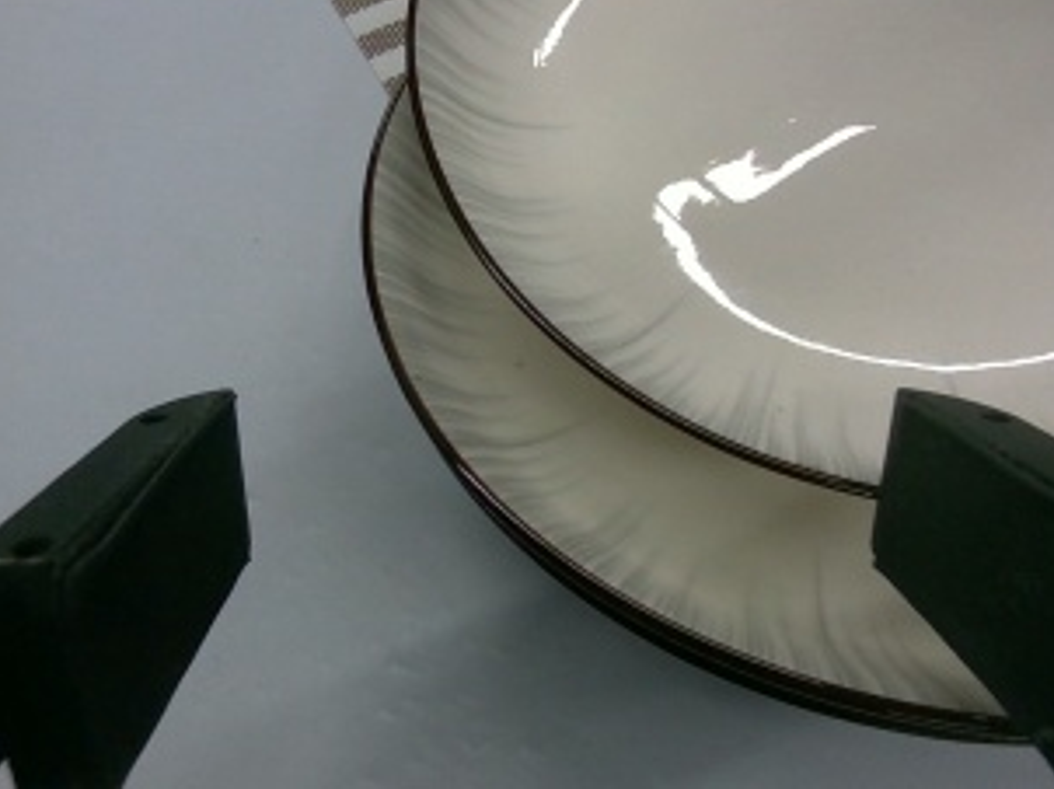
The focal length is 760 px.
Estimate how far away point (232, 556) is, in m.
0.09
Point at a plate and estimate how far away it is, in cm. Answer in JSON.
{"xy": [811, 609], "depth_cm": 10.5}
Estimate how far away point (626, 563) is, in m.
0.11
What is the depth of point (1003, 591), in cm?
7.1
